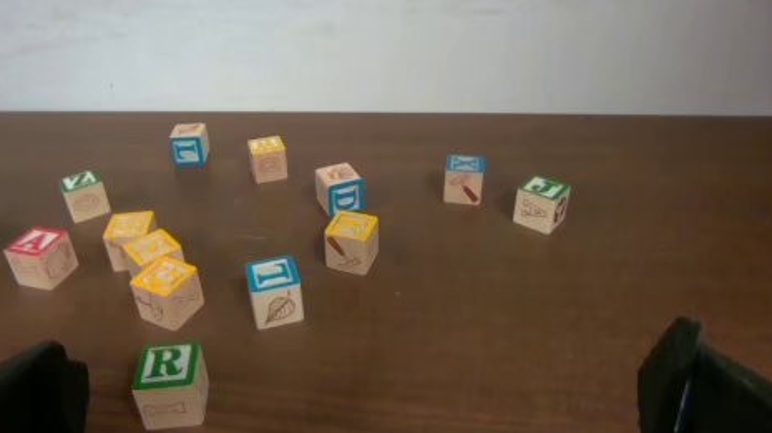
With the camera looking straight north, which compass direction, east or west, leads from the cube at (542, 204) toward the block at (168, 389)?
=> West
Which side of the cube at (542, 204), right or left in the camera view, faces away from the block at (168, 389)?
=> Right
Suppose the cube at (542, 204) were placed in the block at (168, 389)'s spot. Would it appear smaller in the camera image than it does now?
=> No
